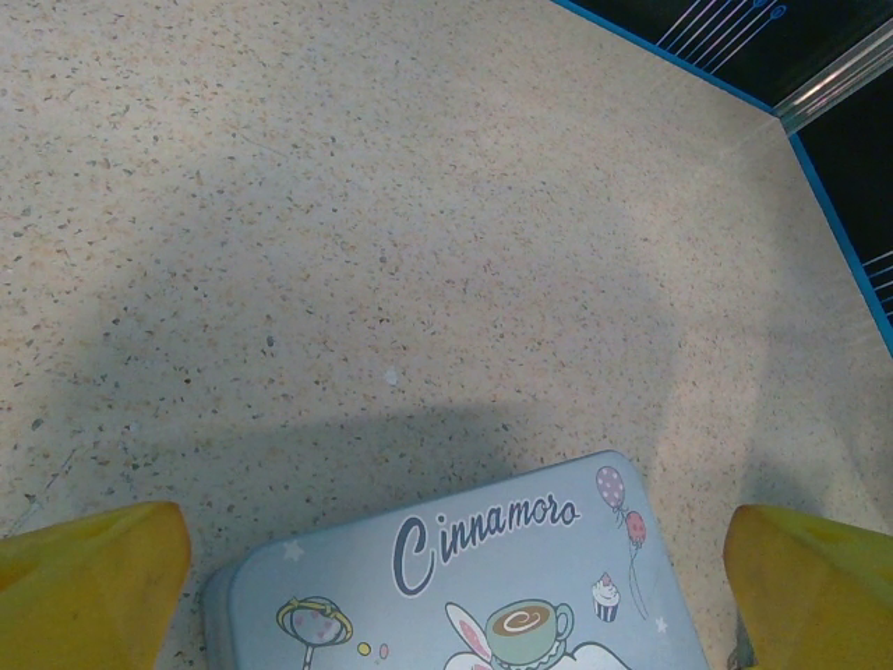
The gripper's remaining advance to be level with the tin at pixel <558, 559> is 7 centimeters.
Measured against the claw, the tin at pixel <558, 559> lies right.
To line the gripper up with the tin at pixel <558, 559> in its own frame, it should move 4 centimeters right and 9 centimeters down.
